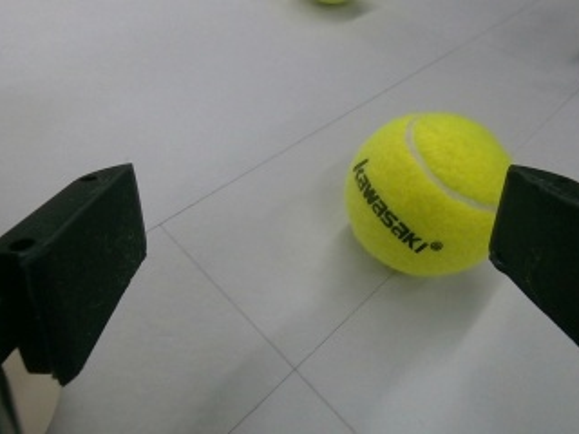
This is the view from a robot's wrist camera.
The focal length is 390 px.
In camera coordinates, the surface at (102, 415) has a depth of 0.12 m.
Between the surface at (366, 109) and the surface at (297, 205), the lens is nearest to the surface at (297, 205).
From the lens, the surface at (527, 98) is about 0.28 m away.
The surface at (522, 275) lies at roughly 0.08 m from the camera.
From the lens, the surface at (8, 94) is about 0.23 m away.
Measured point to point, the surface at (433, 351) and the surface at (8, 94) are 0.27 m apart.
